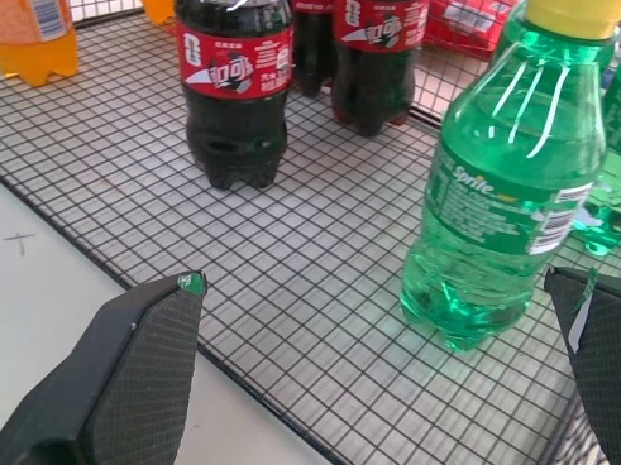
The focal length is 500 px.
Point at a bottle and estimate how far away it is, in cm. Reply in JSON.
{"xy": [510, 171], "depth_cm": 17.2}
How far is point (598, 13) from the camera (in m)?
0.147
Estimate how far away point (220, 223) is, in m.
0.300
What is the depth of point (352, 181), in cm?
34.5
